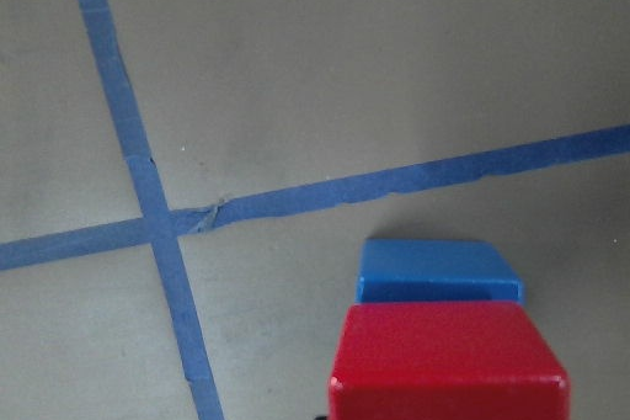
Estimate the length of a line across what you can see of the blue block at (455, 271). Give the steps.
Physical span ≈ 4.8 cm
Endpoints: (360, 270), (513, 272)
Span in pixels = √((513 - 360)² + (272 - 270)²) = 153 px
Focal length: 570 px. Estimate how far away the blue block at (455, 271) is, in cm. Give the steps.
Distance = focal length × physical span / span in pixels = 570 × 4.8 / 153 = 17.9 cm
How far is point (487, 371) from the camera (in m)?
0.12
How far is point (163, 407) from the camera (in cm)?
22.8
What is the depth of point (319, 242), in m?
0.21
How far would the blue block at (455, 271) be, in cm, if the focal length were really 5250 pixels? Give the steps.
Distance = focal length × physical span / span in pixels = 5250 × 4.8 / 153 = 164.7 cm
